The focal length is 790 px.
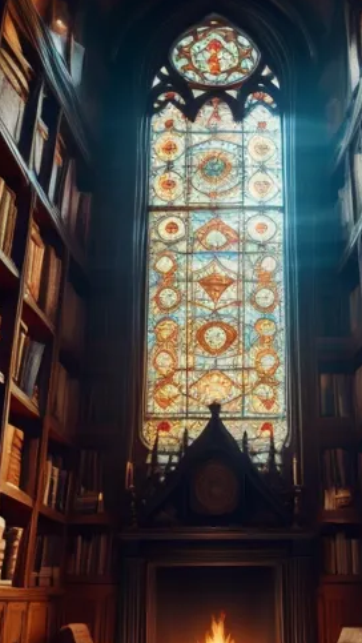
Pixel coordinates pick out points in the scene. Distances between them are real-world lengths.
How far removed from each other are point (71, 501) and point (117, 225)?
225cm

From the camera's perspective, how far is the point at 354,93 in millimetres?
5750

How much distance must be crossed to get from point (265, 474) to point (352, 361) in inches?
42.2

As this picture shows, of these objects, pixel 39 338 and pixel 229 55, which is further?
pixel 229 55

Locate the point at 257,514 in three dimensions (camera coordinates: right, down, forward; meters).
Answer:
(0.53, 1.33, 5.57)

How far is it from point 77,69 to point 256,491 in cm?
353

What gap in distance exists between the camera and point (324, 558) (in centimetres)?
561

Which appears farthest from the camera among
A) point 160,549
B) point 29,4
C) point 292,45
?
point 292,45

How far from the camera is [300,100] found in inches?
273

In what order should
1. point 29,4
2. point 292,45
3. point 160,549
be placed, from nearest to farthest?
point 29,4 → point 160,549 → point 292,45

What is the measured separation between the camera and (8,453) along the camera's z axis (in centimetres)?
452

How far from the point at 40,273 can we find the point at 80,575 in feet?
6.89

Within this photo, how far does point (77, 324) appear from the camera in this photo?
616cm

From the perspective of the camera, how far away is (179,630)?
18.0 feet

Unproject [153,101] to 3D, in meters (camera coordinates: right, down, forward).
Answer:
(-0.26, -2.04, 7.20)

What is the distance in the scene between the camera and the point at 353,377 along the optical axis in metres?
5.97

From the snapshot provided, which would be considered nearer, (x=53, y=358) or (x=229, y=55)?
(x=53, y=358)

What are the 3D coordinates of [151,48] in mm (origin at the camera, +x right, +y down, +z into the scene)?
(-284, -2562, 7221)

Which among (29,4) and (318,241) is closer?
(29,4)

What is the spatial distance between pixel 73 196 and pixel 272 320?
1872mm

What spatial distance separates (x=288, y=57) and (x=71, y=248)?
2883 millimetres

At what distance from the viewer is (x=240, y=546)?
546cm

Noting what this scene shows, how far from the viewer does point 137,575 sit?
17.9 feet
